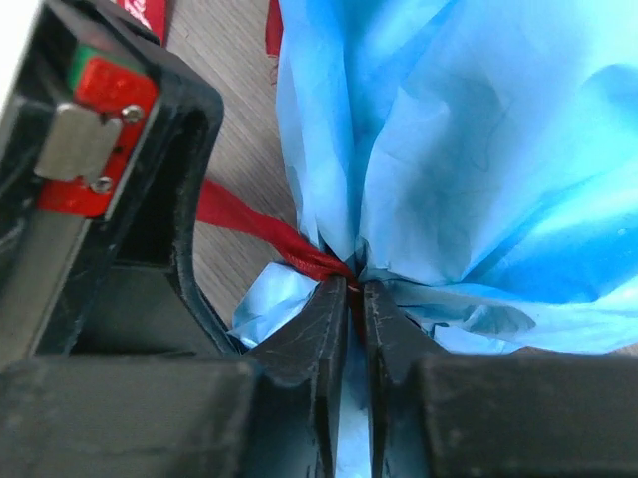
Would you say the point at [273, 63] is behind the point at [395, 313], depth-wise, from the camera's view?
Yes.

Could you estimate how far the point at [316, 459] is from the camera?
Roughly 0.078 m from the viewpoint.

Could you figure out which of the point at [604, 137] and the point at [263, 171] is farther away?
The point at [263, 171], by depth.

Okay, the point at [409, 407] versus the point at [349, 151]: which one's closer to the camera?
Closer: the point at [409, 407]

